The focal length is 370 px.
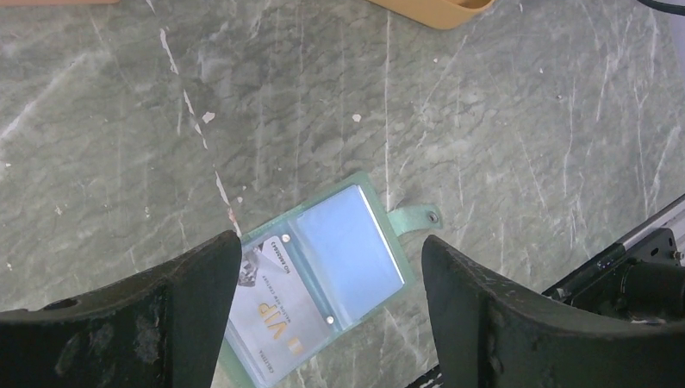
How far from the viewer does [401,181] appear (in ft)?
1.028

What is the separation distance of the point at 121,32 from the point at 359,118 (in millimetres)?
173

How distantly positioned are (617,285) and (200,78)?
45.9cm

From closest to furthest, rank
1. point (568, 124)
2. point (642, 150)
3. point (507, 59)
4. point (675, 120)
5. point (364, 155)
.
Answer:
point (364, 155), point (507, 59), point (568, 124), point (642, 150), point (675, 120)

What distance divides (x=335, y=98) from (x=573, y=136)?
27.8cm

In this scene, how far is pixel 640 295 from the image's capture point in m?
0.380

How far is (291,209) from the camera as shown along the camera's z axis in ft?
0.892

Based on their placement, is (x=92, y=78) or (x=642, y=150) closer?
(x=92, y=78)

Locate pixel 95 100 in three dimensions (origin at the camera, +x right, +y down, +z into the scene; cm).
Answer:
(-15.4, -5.8, 23.0)

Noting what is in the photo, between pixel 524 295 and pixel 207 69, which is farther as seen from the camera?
pixel 207 69

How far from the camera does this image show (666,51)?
47.6cm

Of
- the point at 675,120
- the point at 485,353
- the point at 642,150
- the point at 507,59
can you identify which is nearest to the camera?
the point at 485,353

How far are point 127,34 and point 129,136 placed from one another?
0.216 ft

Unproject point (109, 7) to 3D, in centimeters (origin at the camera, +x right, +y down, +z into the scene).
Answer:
(-14.7, -11.8, 23.5)

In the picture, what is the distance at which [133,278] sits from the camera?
9.6 centimetres

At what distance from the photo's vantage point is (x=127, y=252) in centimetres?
23.4

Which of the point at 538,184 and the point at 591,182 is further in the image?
the point at 591,182

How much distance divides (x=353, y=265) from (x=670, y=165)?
46.4 centimetres

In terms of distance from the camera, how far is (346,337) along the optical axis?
0.290 metres

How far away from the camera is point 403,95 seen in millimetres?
317

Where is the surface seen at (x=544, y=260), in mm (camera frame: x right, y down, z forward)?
(206, 68, 376)

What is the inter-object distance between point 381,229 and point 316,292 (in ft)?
0.229

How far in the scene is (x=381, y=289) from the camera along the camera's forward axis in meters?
0.292
